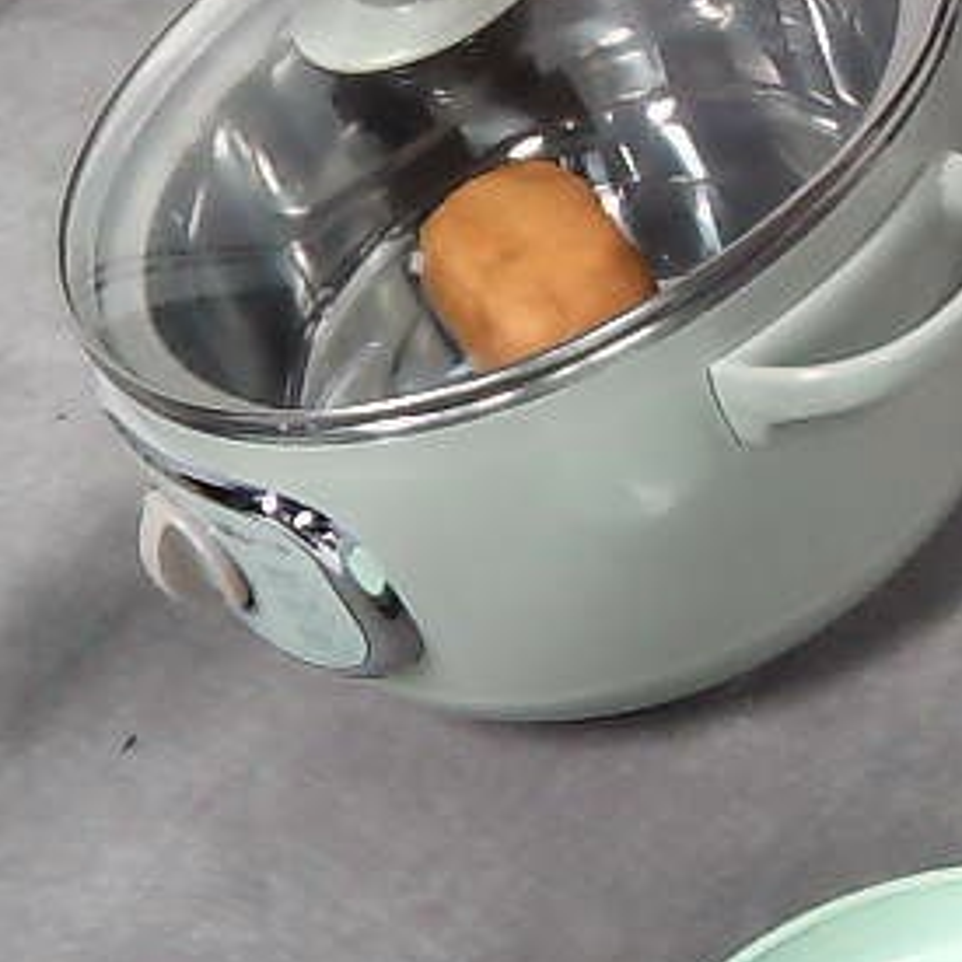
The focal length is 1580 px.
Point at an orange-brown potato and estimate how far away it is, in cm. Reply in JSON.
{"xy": [529, 264], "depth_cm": 41.2}
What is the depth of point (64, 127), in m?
0.756
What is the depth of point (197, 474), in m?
0.384
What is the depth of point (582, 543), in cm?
36.0
